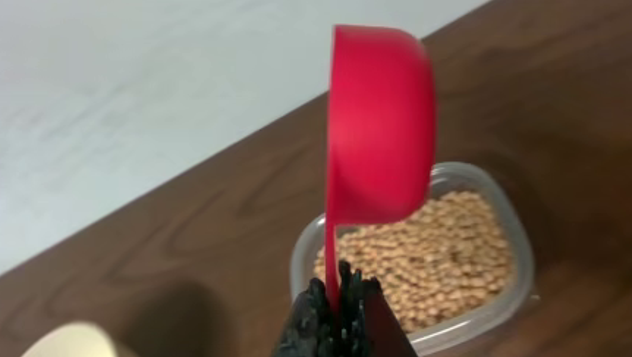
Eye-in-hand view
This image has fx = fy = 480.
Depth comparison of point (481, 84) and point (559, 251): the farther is point (481, 84).
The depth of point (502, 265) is 295 millimetres.
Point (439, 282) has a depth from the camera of 316 millimetres.
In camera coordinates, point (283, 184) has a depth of 513 millimetres.
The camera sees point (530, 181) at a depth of 376 millimetres.
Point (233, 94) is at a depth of 538 millimetres.
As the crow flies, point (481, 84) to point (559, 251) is 183 millimetres.
